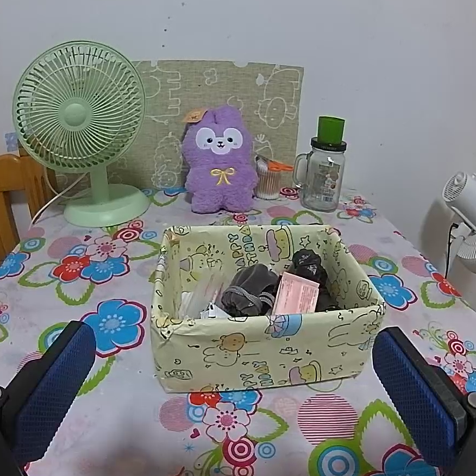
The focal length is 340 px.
Query: Copying the photo's arrangement of the purple plush bunny and the green lid onto a shelf, which side would the green lid occupy, right or left?
[A] left [B] right
Result: B
Query: If a depth image from this camera shows near things brighter, would the pink packet at pixel (297, 295) appear darker than the green lid?
[A] yes [B] no
Result: B
Query: From the viewpoint of someone looking back toward the camera, is the purple plush bunny right of the green desk fan?
[A] yes [B] no
Result: B
Query: Moving at the same steady speed straight from the camera, which could the gripper reach first, the green desk fan or the pink packet at pixel (297, 295)?
[A] the pink packet [B] the green desk fan
Result: A
Query: If a zoomed-in crop is centered on the green lid and I want it on the green desk fan instead, which way do I slide the crop, right or left?
[A] right [B] left
Result: B
